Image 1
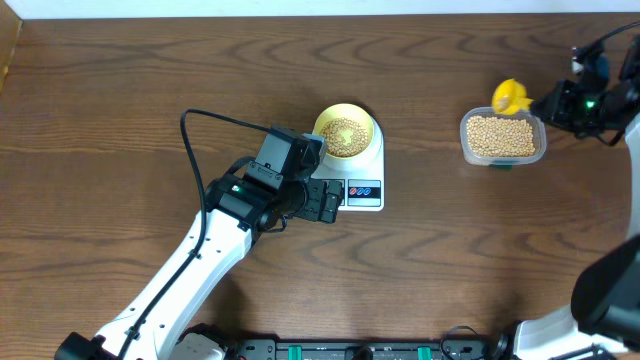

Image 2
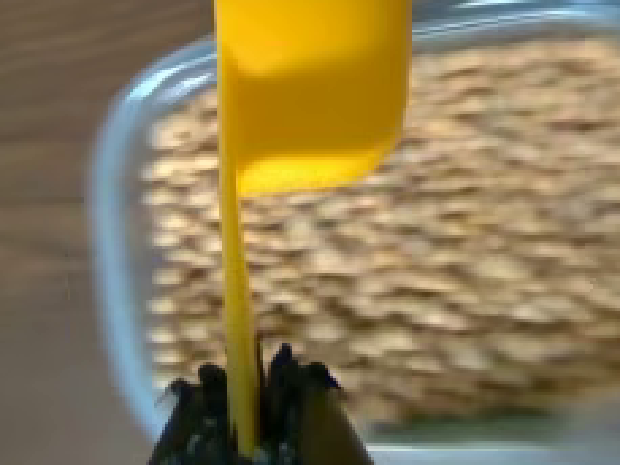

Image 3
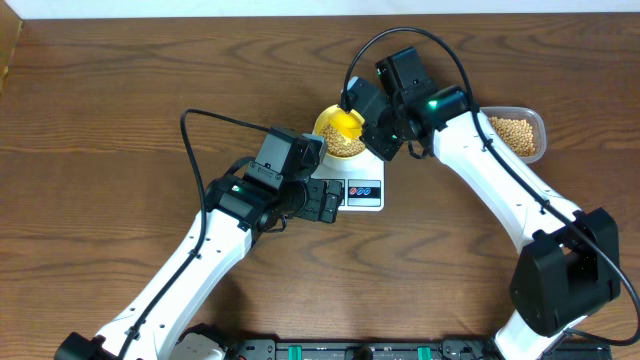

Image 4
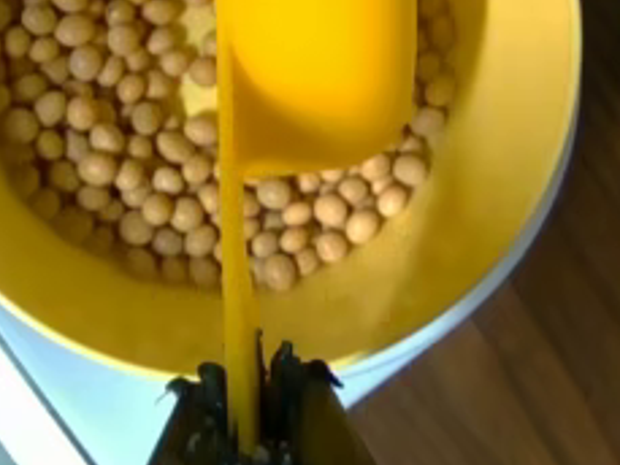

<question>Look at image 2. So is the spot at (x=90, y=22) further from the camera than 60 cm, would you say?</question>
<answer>no</answer>
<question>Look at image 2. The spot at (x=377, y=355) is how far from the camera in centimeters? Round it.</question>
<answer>24</answer>
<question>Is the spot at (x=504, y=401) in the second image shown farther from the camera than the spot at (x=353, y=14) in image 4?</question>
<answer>yes</answer>
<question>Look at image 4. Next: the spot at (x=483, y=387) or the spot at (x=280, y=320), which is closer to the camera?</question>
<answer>spot at (x=280, y=320)</answer>
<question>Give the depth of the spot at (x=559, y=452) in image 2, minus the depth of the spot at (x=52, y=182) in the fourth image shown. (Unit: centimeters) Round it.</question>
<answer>4</answer>
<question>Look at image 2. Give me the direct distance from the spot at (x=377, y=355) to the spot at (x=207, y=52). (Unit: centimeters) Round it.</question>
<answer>9</answer>
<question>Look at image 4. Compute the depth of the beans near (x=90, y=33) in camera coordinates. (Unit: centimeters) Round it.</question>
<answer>17</answer>
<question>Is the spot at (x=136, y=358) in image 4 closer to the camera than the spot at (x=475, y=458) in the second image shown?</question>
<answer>yes</answer>
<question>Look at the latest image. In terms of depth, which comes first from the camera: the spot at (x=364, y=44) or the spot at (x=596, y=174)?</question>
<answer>spot at (x=364, y=44)</answer>
